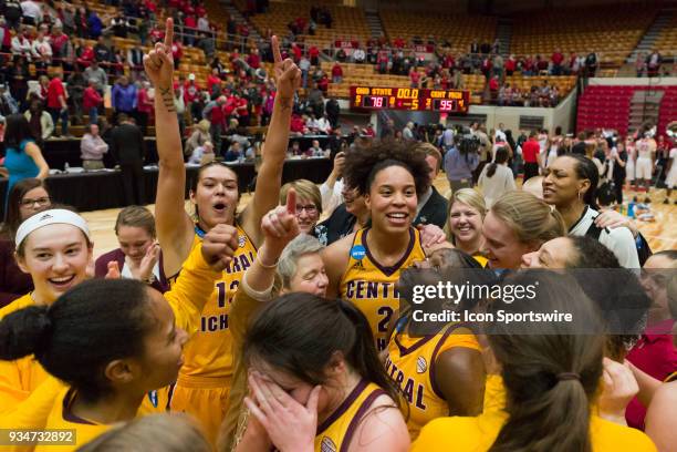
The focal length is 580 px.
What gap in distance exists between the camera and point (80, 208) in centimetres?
970

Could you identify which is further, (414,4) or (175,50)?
(414,4)

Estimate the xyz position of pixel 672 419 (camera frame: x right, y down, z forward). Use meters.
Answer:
(0.90, 0.52, 1.55)

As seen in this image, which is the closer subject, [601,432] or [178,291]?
[601,432]

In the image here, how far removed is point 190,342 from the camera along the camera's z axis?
271 centimetres

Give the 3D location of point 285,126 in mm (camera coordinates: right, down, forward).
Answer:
(-276, -520, 3027)

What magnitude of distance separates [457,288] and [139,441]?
1.45m

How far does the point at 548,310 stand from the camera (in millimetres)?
1409

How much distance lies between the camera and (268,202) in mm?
2998

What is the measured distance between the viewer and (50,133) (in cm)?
1024

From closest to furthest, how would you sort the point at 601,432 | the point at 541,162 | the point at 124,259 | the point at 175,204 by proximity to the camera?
the point at 601,432
the point at 175,204
the point at 124,259
the point at 541,162

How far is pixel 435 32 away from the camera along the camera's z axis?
94.7 ft

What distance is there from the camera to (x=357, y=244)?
2.91 metres

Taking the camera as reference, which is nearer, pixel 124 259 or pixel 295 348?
pixel 295 348

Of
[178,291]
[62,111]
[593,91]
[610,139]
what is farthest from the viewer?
[593,91]

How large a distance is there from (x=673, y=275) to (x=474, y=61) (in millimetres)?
24660

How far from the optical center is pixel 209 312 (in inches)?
107

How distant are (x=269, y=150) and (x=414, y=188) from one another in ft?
2.55

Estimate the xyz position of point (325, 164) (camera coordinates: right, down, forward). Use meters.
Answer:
(-0.34, -1.63, 15.30)

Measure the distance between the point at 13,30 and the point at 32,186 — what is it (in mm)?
11072

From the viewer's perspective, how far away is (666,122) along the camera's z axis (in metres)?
20.6

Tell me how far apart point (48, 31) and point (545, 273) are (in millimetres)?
14241

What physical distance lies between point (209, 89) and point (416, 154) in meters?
13.4
